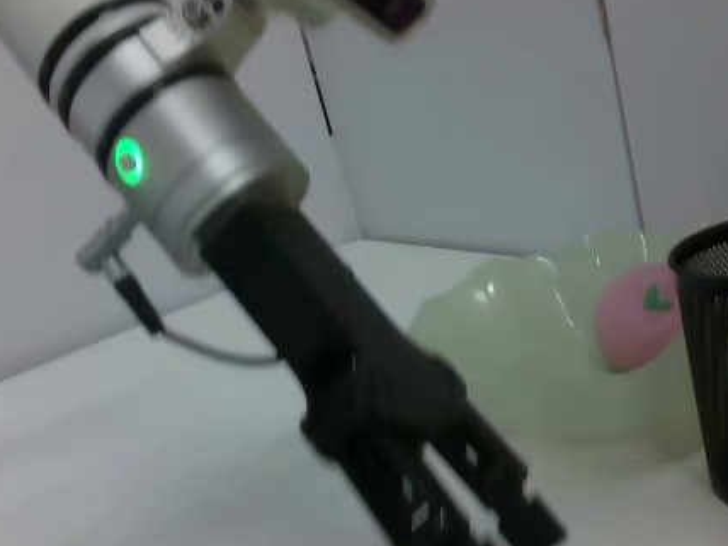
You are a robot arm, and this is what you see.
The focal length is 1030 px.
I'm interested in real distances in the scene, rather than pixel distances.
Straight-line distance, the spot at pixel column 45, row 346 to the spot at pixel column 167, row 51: 63cm.
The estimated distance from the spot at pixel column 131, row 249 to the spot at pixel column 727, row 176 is 56cm.
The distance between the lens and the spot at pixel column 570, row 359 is 61cm.
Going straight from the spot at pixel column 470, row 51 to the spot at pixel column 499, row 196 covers 12cm.
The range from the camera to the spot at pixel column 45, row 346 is 96cm.
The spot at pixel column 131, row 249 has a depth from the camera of 99cm.
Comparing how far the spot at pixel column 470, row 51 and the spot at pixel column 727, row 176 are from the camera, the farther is the spot at pixel column 470, row 51.
